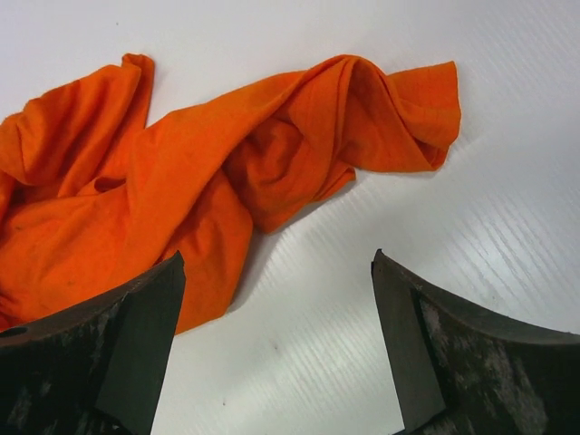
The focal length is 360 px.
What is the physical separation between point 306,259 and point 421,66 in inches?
5.44

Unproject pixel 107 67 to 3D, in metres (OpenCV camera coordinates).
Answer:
(-0.129, -0.106, 0.246)

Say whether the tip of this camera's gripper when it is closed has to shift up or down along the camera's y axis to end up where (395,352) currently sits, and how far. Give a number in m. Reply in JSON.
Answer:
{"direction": "down", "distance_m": 0.025}

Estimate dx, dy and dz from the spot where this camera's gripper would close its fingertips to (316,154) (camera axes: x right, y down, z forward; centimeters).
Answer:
(1.9, -5.4, 4.1)

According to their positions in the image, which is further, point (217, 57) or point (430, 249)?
point (217, 57)

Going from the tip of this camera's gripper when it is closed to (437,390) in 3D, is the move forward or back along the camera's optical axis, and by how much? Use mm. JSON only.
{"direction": "back", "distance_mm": 63}

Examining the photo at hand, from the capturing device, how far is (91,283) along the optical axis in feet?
0.83

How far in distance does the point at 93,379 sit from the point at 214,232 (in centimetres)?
13.2

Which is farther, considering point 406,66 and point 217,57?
point 217,57

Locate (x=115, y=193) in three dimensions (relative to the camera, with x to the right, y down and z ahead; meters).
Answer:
(-0.125, -0.018, 0.251)

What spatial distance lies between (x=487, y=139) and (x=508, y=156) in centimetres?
1.5

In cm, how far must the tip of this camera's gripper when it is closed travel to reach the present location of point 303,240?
8.8

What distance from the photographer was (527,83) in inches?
7.75

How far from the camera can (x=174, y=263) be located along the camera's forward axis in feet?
0.46

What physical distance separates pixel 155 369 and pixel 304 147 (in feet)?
0.42

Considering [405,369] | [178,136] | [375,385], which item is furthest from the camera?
[375,385]

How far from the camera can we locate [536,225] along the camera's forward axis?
7.82 inches

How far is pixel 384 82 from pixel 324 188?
0.06 metres

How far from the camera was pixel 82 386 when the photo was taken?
0.08 metres

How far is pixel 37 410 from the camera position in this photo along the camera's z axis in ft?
0.21

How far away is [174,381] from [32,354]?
23.1 cm

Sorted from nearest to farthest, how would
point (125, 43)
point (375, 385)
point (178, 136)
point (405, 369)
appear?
point (405, 369), point (178, 136), point (375, 385), point (125, 43)

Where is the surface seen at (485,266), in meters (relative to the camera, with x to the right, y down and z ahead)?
(0.113, 0.028, 0.207)

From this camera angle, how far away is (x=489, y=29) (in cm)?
20.1

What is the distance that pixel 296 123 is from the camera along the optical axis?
7.12 inches

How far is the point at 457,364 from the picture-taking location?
75mm

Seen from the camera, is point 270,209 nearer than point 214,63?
Yes
